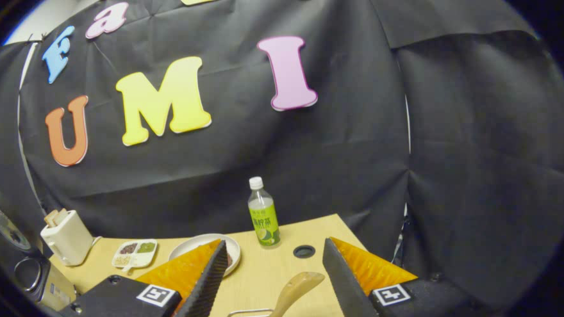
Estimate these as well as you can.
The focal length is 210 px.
1. what is distance of the green drink bottle at column 263, row 213 to the camera
[a] 45.4 centimetres [b] 25.3 centimetres
[a] 45.4 centimetres
2. Which one is more in the foreground, the white plate at column 235, row 251 or pixel column 400, row 261?
[a] pixel column 400, row 261 [b] the white plate at column 235, row 251
[b] the white plate at column 235, row 251
3. From the camera's viewpoint, is pixel column 353, row 153 closer in than the wooden tabletop at column 309, row 236?
[a] No [b] Yes
[a] No
4. How far back from the lens is pixel column 240, row 33?
[a] 62.4 centimetres [b] 116.1 centimetres
[a] 62.4 centimetres
5. distance camera pixel column 427, row 140
[a] 205.9 centimetres [b] 34.9 centimetres [c] 63.1 centimetres [d] 114.0 centimetres
[c] 63.1 centimetres
